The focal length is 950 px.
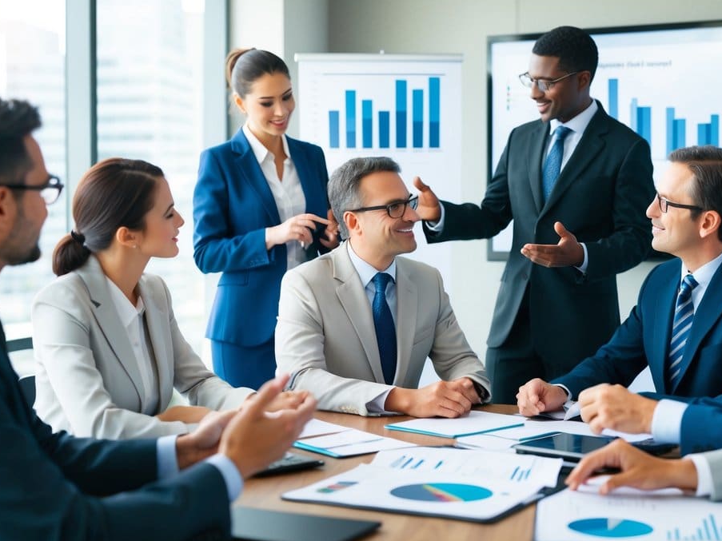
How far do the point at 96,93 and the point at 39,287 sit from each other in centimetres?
95

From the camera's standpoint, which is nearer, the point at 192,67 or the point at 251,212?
the point at 251,212

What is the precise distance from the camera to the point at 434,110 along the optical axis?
5.20 meters

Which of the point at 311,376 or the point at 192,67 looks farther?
the point at 192,67

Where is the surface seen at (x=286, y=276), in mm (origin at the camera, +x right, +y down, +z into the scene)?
(-228, 17, 2947)

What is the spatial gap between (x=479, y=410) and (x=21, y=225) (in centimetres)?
143

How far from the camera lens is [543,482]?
1.76 metres

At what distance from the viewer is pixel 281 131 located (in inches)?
141

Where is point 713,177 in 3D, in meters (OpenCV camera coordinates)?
(1.02, -0.27, 2.69)

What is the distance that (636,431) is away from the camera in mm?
1987

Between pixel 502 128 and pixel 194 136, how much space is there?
70.4 inches

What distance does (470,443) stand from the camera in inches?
83.7

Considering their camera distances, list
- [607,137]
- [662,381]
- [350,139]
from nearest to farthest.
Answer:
[662,381]
[607,137]
[350,139]

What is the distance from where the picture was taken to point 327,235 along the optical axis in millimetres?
3454

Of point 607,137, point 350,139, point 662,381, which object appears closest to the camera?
point 662,381

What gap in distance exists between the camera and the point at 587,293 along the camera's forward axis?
349 centimetres

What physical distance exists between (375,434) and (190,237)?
3479mm

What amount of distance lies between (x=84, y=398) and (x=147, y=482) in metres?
0.54

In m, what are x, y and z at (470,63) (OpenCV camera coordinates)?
(0.65, -1.24, 5.62)

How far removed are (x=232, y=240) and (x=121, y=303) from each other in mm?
972

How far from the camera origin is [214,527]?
4.75 feet

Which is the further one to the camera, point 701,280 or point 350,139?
point 350,139

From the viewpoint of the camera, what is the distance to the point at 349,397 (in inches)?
100
